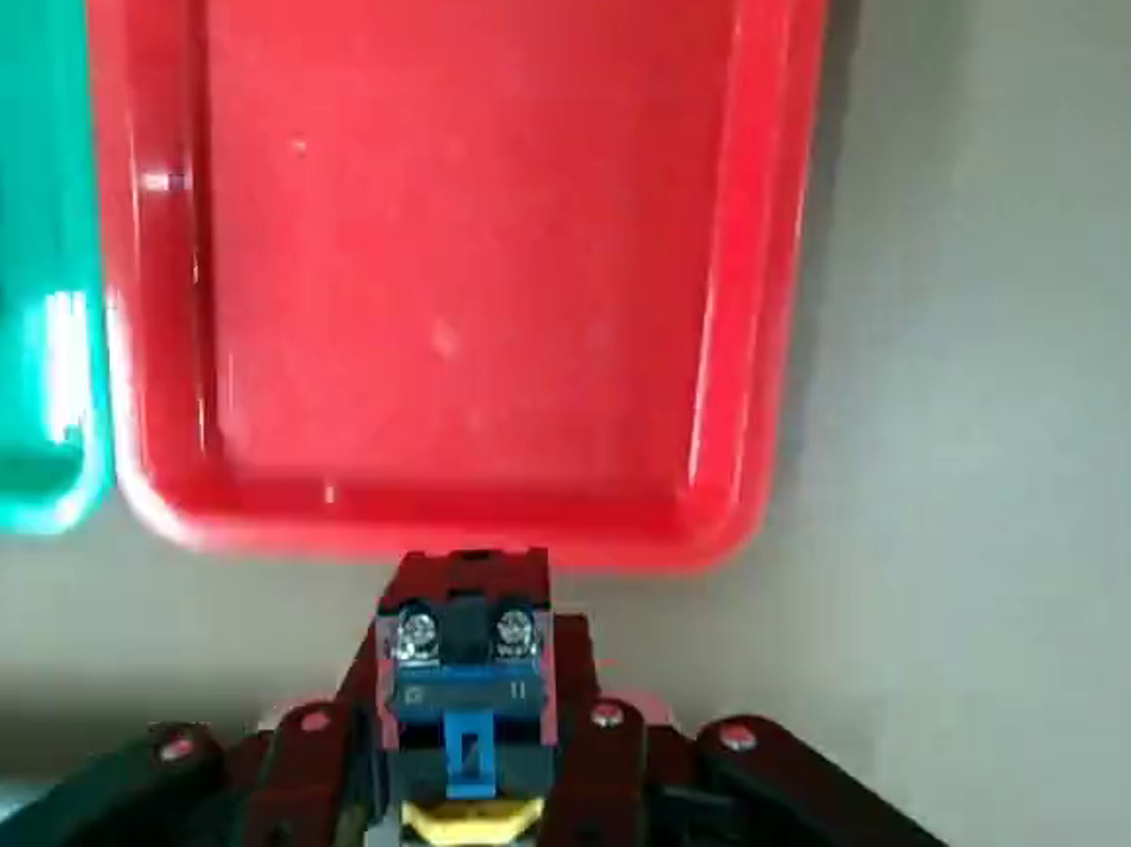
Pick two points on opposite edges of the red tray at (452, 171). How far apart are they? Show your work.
Real size: about 26.0 cm
Opposite edges: (106, 237), (795, 237)
Size in pixels = 795 - 106 = 689 px
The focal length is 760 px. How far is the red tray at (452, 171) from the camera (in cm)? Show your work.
Distance = focal length * real size / size in pixels = 760 * 26.0 / 689 = 28.7 cm
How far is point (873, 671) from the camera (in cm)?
35.1
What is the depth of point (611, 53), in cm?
29.6
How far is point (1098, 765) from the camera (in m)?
0.359
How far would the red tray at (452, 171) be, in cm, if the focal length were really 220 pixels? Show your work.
Distance = focal length * real size / size in pixels = 220 * 26.0 / 689 = 8.3 cm
